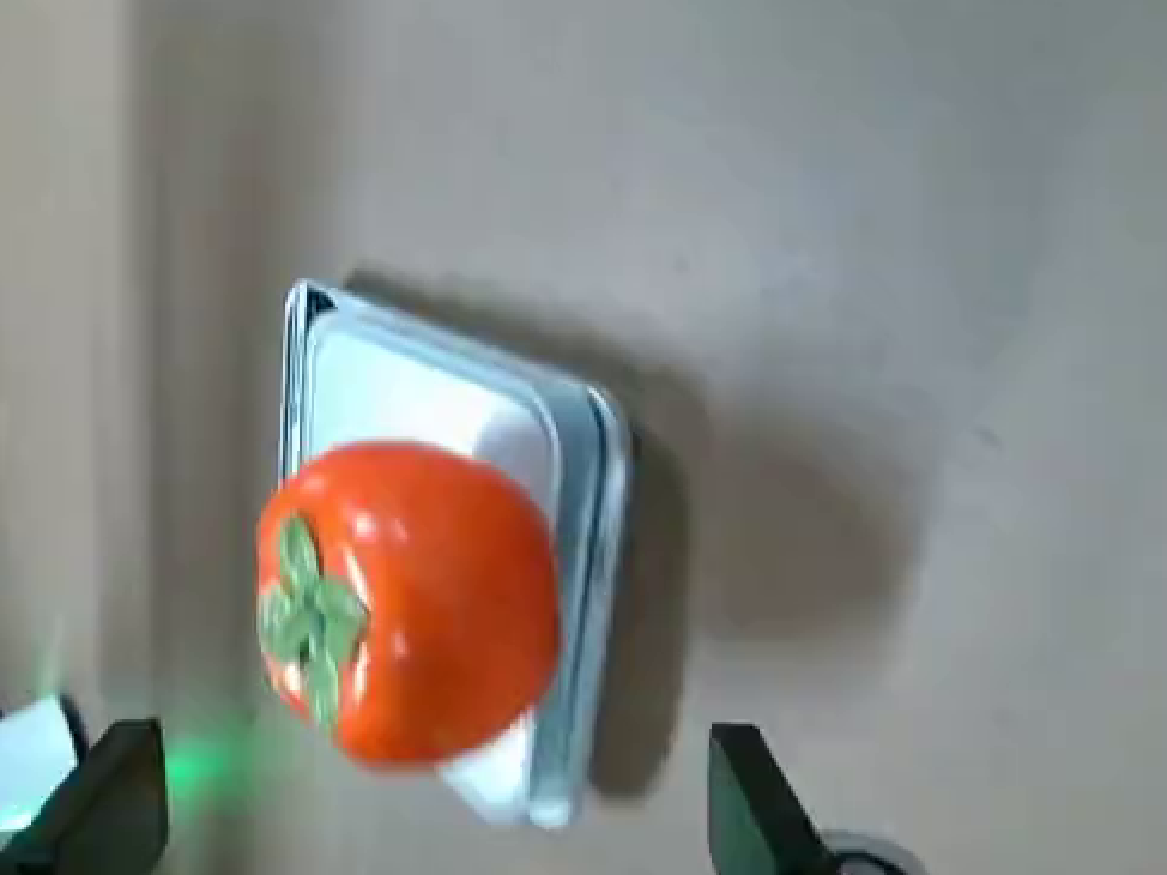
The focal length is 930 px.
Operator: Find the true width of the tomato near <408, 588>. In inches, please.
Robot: About 2.9 in.
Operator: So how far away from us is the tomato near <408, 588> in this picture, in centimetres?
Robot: About 20.7 cm.
